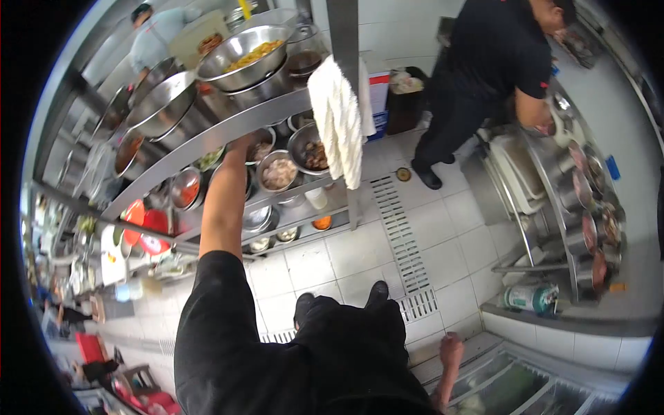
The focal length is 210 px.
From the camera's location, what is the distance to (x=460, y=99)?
0.646 m

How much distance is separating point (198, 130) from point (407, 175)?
1.446 m

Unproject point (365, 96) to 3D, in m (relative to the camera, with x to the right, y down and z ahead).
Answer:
(0.030, -0.211, 0.347)

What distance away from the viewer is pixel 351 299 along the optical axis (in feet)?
4.439

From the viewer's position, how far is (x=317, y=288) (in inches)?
54.21

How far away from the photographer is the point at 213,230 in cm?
27.6

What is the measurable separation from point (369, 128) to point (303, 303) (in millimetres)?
1223

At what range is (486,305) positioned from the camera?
1182mm

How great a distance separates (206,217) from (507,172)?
1.307 metres

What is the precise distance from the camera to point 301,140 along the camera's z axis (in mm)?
576

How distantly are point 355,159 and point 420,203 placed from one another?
114.8cm

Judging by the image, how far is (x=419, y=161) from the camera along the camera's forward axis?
1.421m

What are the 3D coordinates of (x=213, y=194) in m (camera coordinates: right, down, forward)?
(-0.236, -0.032, 0.319)

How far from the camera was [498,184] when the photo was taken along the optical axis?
1090 millimetres

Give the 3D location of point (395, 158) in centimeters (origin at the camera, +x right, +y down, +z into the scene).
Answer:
(36.5, -42.4, 159.8)

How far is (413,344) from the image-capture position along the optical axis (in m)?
1.252

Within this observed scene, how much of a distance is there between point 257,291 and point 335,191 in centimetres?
96.8
